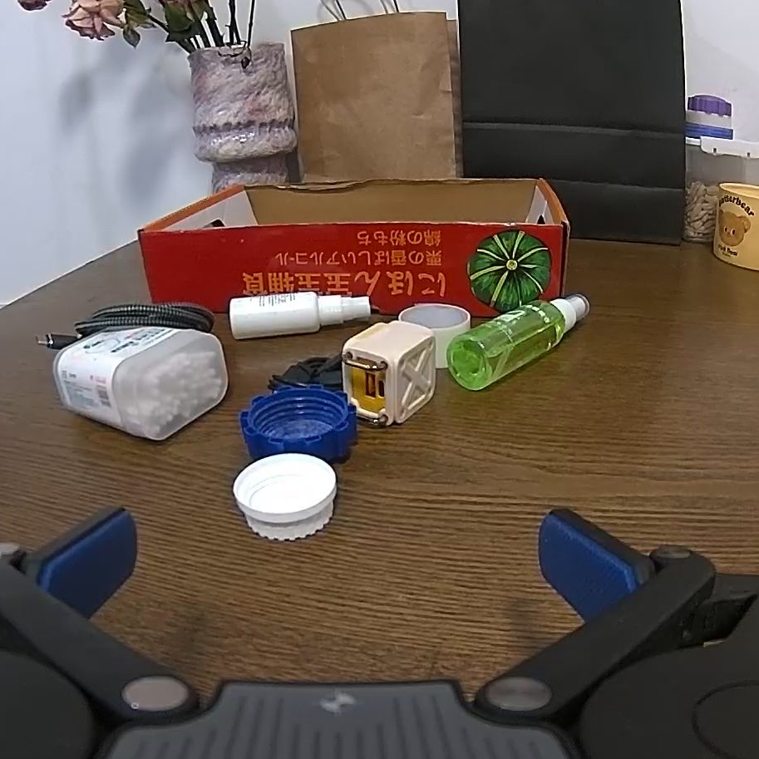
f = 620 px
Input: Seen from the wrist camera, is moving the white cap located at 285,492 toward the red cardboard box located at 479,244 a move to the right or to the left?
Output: right
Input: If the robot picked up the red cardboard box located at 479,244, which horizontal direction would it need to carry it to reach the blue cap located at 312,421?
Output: left
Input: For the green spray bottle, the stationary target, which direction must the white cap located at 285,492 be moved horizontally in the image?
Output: right
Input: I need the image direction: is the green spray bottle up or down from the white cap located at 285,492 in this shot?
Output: up
